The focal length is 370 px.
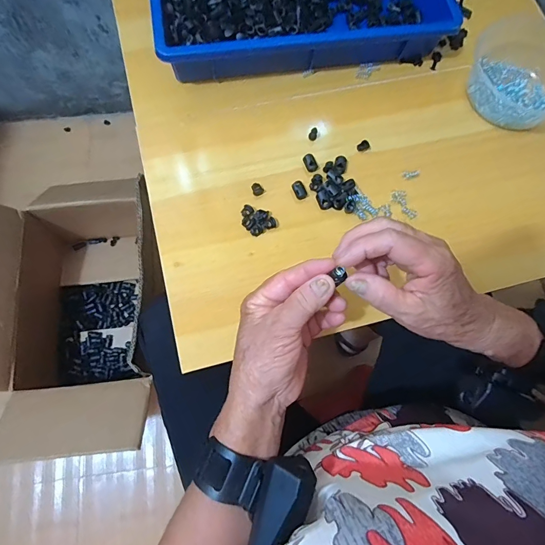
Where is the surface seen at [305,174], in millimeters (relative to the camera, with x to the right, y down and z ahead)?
(39, -117, 439)

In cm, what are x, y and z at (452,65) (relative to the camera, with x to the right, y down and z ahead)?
(24.2, -27.9, 49.5)

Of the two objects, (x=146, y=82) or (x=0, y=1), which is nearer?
(x=146, y=82)

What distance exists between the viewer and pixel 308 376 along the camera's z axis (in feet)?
2.72

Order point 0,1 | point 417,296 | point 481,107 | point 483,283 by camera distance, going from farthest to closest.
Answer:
point 0,1 → point 481,107 → point 483,283 → point 417,296

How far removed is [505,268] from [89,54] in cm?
95.0

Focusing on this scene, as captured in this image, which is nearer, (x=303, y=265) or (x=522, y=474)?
(x=522, y=474)

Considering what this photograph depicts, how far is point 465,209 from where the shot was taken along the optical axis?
1.461 ft

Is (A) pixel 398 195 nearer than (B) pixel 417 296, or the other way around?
(B) pixel 417 296

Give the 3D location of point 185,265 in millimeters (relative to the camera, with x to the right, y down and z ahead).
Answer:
(-96, -8, 402)

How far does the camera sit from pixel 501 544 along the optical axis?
0.18 m

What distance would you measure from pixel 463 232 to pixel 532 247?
80 millimetres

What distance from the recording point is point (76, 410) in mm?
601

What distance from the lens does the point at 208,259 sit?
40.6cm

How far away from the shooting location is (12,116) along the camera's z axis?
0.98 meters

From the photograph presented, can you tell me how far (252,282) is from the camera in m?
0.40

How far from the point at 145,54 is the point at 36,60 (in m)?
0.57

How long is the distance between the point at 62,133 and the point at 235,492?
3.517ft

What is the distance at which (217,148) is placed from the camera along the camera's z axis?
44.3cm

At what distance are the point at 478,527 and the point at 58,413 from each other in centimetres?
60.9

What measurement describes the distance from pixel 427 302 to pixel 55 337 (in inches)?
31.15

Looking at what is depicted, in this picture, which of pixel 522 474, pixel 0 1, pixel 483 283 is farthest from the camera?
pixel 0 1

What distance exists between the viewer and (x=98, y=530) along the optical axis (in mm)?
759
